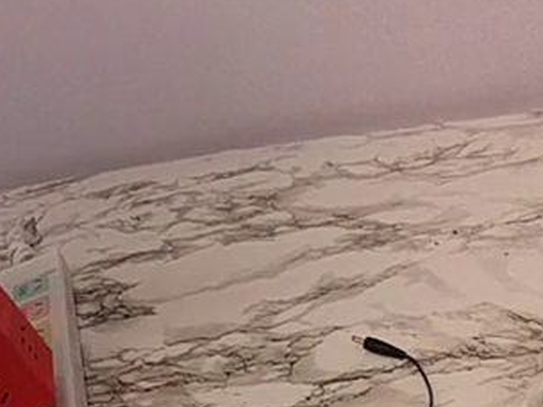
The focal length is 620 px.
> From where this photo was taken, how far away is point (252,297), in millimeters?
The camera is 451 millimeters from point (252,297).
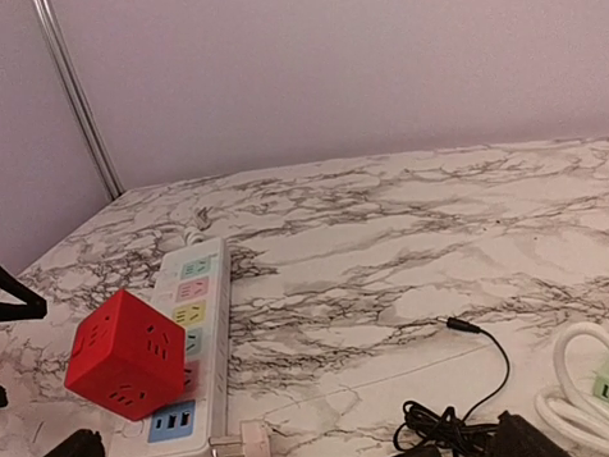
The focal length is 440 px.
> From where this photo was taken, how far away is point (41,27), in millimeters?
The camera is 817 millimeters from point (41,27).
